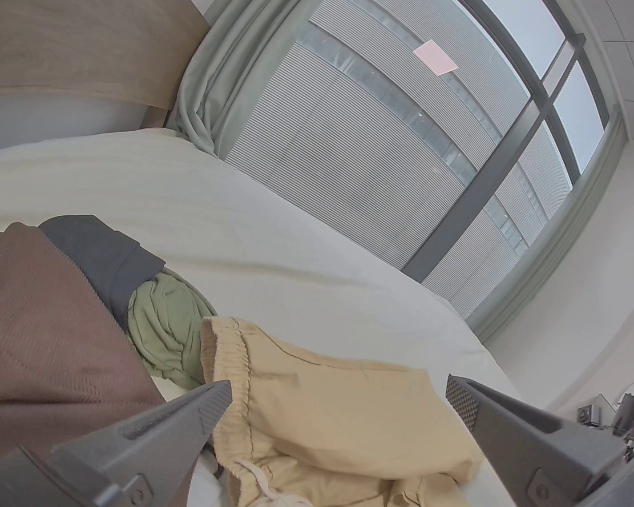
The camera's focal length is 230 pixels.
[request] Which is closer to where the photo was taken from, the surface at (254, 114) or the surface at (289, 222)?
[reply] the surface at (289, 222)
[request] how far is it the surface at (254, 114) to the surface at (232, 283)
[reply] 0.98 m
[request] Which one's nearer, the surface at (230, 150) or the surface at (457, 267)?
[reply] the surface at (230, 150)
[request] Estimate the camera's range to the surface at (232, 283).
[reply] 0.35 m
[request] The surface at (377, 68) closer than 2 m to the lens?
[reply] yes
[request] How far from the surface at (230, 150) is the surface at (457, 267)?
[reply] 1.54 m
